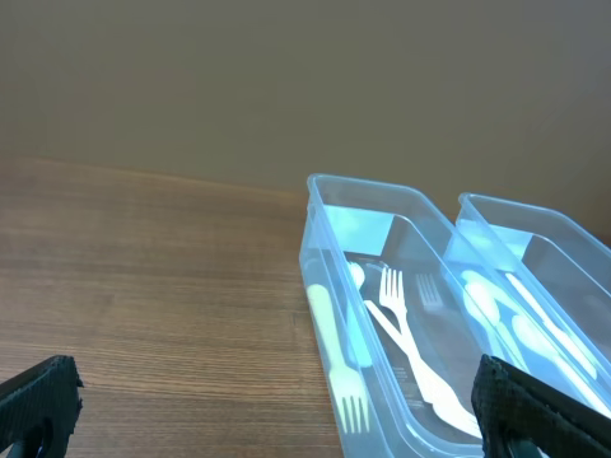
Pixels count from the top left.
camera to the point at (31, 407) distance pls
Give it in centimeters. 7.4 cm.
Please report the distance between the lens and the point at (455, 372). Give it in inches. 14.5 in.
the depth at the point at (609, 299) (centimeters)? 42.7 cm.
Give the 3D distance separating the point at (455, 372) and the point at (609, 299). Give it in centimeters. 18.9 cm.
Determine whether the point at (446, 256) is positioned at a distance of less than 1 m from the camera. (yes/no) Yes.
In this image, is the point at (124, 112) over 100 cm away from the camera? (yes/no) No.
